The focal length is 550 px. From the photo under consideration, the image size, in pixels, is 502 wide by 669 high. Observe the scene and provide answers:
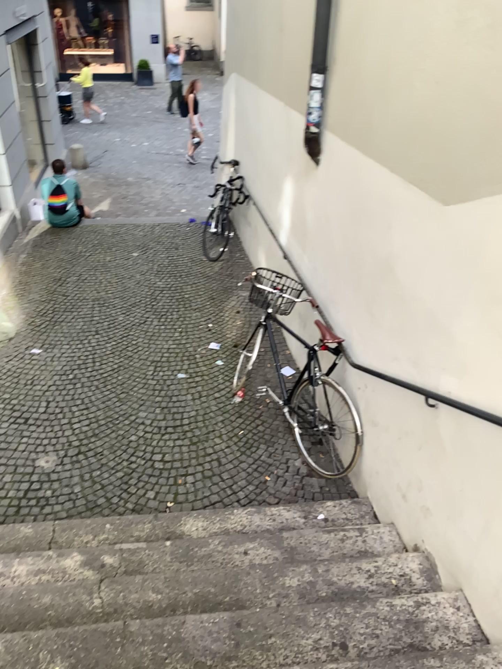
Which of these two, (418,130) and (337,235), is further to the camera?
(337,235)

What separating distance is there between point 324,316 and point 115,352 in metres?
1.93

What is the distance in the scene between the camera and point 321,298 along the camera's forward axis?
4.32m

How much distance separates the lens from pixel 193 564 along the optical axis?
2678 millimetres

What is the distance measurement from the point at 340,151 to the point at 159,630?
2960 millimetres

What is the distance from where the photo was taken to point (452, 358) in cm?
241

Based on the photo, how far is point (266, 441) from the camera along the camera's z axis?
404cm

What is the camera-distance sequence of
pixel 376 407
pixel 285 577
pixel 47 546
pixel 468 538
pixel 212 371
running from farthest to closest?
1. pixel 212 371
2. pixel 376 407
3. pixel 47 546
4. pixel 285 577
5. pixel 468 538

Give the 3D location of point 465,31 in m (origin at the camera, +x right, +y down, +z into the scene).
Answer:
(0.84, -1.16, 2.16)

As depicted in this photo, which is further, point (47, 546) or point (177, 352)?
point (177, 352)

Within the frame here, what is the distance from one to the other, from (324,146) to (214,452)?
7.66 feet

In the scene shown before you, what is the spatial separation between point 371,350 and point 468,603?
1.44 meters

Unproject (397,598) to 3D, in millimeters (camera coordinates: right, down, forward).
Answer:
(631, 1160, 2369)

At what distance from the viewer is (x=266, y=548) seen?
2826 mm

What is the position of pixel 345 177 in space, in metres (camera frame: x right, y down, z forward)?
(0.62, -0.98, 3.62)

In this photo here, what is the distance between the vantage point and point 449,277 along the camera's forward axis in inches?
94.3

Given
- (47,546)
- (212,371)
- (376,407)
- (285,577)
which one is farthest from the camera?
(212,371)

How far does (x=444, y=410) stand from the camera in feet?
8.14

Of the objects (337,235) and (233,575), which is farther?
(337,235)

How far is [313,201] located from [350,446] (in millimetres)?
1931

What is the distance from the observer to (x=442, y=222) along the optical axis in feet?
8.02

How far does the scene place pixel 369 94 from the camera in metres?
3.13

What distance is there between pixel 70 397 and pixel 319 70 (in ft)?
9.93
